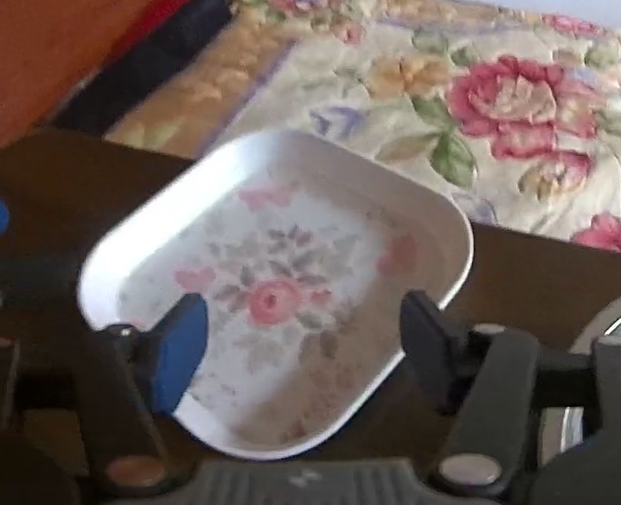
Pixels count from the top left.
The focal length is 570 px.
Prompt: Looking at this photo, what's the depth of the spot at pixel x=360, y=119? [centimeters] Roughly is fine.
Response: 86 centimeters

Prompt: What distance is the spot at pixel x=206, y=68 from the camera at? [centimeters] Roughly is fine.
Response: 93 centimeters

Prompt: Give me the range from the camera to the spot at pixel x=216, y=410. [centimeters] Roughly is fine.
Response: 21 centimeters

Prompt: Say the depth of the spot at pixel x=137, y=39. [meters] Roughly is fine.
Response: 0.93 meters

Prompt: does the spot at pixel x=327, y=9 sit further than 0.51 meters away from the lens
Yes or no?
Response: yes

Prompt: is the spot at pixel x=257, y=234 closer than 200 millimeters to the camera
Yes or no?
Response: no

